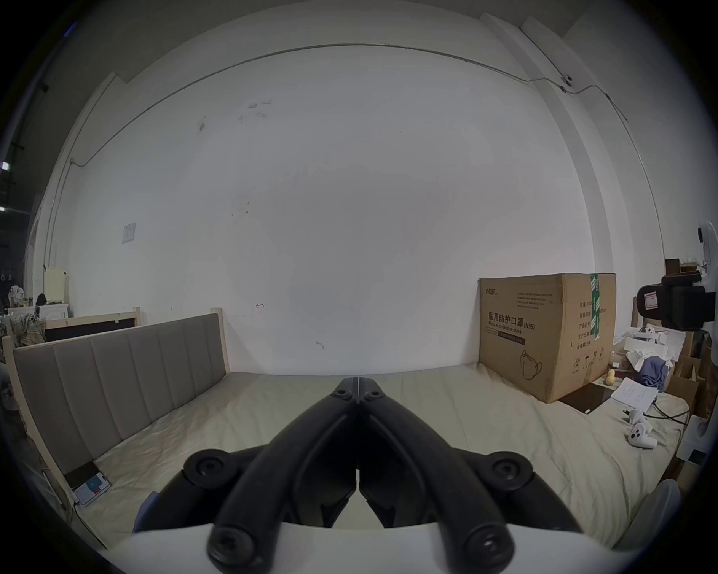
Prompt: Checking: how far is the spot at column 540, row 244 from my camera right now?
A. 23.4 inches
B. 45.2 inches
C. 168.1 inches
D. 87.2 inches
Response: B

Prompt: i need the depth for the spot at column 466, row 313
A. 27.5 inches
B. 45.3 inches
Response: B

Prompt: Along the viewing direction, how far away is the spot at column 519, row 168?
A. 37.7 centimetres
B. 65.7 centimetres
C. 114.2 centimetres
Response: C

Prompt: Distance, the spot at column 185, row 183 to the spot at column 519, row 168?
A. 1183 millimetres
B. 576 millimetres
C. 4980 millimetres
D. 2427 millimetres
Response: D

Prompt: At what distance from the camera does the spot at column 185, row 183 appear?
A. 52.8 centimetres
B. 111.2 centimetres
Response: B

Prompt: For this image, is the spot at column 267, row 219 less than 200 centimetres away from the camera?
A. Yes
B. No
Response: A

